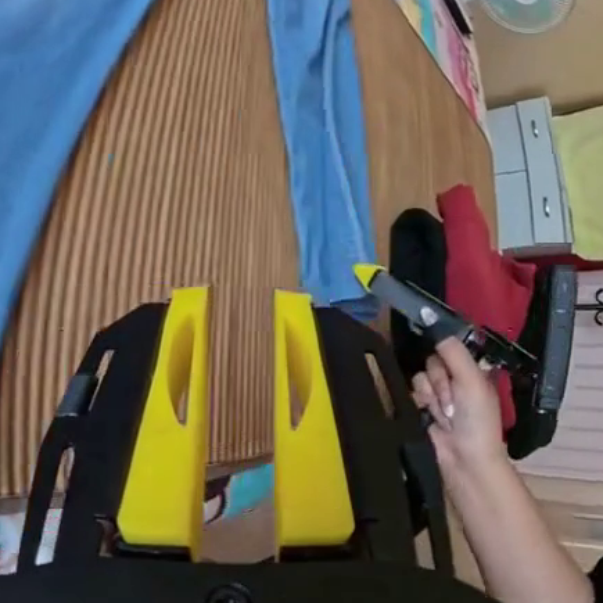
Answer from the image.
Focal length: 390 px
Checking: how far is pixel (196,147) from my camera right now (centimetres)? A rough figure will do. Maybe 24 centimetres.
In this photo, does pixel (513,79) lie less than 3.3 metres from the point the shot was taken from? yes
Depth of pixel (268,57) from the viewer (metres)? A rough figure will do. Looks like 0.31 metres.
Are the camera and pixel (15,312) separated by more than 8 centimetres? yes
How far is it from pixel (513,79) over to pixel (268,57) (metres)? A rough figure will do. It's about 1.90 metres.
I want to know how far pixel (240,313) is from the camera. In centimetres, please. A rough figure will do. About 28 centimetres from the camera.
